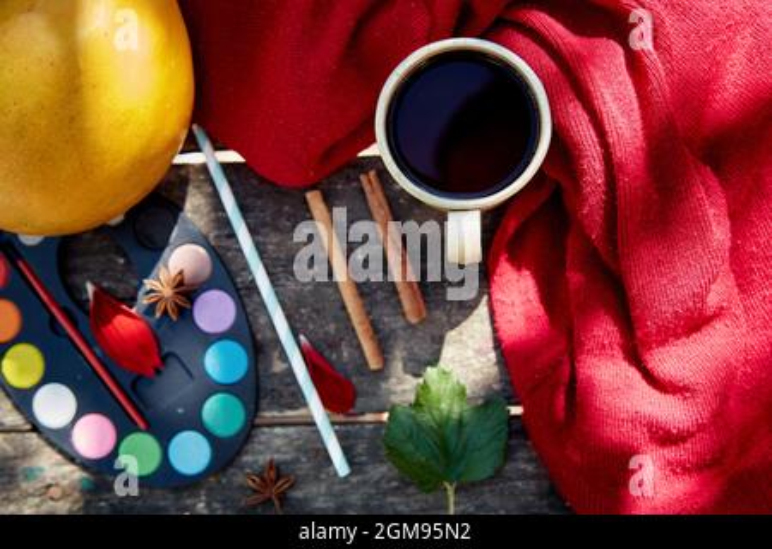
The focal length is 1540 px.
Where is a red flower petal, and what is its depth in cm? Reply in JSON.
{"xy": [124, 335], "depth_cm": 78.4}
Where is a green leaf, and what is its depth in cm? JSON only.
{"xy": [446, 434], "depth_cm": 77.4}
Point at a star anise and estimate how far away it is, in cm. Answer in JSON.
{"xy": [167, 294], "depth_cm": 78.5}
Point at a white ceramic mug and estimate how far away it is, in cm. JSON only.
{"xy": [464, 206], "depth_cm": 72.3}
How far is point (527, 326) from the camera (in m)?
0.78
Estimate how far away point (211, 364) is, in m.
0.79
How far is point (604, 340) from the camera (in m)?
0.76
